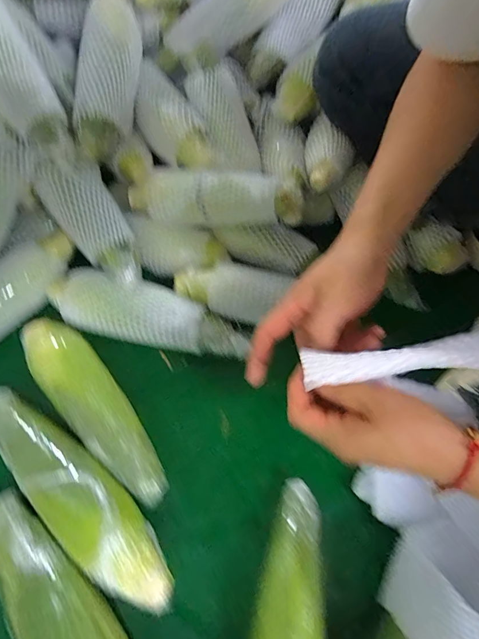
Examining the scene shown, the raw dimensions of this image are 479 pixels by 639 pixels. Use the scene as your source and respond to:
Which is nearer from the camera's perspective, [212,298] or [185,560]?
[185,560]

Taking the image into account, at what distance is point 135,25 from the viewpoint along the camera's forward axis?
464mm

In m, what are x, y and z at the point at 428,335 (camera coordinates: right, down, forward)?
(0.283, 0.022, 0.558)

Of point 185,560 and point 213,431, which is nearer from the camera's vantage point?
point 185,560

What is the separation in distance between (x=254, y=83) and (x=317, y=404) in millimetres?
470

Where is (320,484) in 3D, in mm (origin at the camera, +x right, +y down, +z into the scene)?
(89, 180, 419)

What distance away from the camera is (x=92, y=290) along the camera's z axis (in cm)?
44.2

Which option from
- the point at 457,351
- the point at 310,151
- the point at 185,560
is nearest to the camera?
the point at 457,351

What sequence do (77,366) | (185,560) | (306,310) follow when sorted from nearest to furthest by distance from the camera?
1. (306,310)
2. (185,560)
3. (77,366)

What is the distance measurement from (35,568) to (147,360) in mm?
224

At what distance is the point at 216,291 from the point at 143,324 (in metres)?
0.097

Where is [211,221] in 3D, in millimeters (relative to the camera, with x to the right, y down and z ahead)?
(-38, -131, 478)

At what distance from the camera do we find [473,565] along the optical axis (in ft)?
1.125

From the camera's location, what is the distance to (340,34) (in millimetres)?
421

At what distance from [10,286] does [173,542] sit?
0.352 m

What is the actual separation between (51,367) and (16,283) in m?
0.126

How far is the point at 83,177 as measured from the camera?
1.424ft

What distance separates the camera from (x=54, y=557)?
34.6 centimetres

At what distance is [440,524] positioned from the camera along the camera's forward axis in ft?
1.217

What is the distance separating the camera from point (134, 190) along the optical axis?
0.496 metres

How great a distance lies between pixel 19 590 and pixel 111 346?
0.242 meters

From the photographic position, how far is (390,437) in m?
0.261

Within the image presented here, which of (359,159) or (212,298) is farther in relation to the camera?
(359,159)
